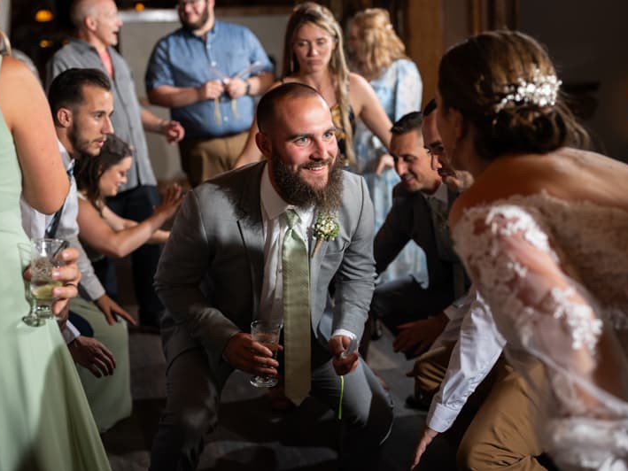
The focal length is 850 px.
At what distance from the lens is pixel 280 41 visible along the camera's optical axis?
9.45 metres

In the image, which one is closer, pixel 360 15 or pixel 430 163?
pixel 430 163

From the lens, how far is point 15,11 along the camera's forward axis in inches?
478

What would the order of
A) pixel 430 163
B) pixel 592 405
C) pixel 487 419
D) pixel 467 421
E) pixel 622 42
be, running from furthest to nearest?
pixel 622 42 > pixel 430 163 > pixel 467 421 > pixel 487 419 > pixel 592 405

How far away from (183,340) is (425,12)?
186 inches

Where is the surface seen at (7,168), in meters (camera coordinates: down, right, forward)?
(-0.15, -0.69, 1.90)

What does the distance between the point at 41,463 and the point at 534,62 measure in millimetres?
1439

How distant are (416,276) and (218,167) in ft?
5.39

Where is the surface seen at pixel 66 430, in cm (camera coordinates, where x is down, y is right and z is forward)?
(48, -61, 206)

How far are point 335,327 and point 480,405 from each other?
572mm

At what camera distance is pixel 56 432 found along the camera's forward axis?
2027 millimetres

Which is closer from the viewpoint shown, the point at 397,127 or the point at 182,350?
the point at 182,350

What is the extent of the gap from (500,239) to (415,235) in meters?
2.04

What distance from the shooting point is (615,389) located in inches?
61.8

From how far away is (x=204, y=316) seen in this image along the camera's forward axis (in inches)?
105

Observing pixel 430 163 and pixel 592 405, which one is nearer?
pixel 592 405

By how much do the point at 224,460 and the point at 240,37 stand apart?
9.13 feet

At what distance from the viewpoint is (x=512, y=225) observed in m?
1.60

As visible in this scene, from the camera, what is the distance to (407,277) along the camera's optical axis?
3.88m

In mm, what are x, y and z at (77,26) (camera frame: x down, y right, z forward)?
(-1210, -1366, 4869)

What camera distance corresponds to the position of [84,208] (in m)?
3.67

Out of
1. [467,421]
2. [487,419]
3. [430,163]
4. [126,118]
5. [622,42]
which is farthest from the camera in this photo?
[622,42]

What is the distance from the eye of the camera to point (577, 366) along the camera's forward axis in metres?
1.55
